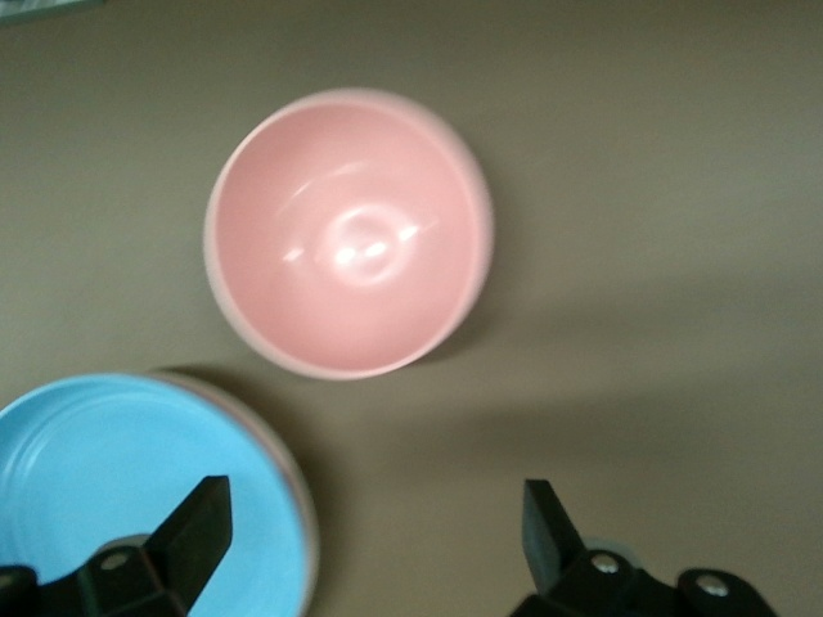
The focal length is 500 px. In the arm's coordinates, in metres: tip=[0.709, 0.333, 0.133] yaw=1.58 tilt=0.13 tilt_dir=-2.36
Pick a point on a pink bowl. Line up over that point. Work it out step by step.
Pink bowl: at (346, 234)
Going straight down, the gripper lands at: (415, 405)
Gap right in the picture ≈ -0.037 m
Gap up in the picture ≈ 0.101 m
Picture right, in the arm's axes = (cos(yaw), sin(yaw)) = (cos(1.58), sin(1.58)) = (-0.009, 1.000)
Picture up, in the arm's axes = (-sin(yaw), cos(yaw)) = (-1.000, -0.009)
Move = gap right * picture right + gap up * picture up = -0.037 * (-0.009, 1.000) + 0.101 * (-1.000, -0.009) = (-0.101, -0.038) m
New position = tip + move = (0.709, 0.333) + (-0.101, -0.038) = (0.608, 0.295) m
Distance to move = sqrt((-0.101)^2 + (-0.038)^2) = 0.108 m
Lined up to begin with (within 0.02 m)? 0.108 >= 0.02, so no
